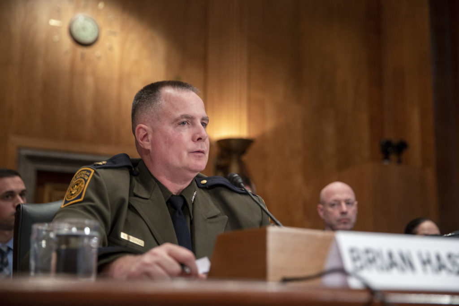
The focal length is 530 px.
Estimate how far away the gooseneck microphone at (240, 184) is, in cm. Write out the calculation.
Edges: (228, 174), (282, 225)
Actual size parallel to the image plane: about 24.4 cm
Apparent size = sqrt((282 - 228)^2 + (225 - 174)^2) = 74 px
Distance = focal length * actual size / apparent size = 530 * 24.4 / 74 = 174.8 cm
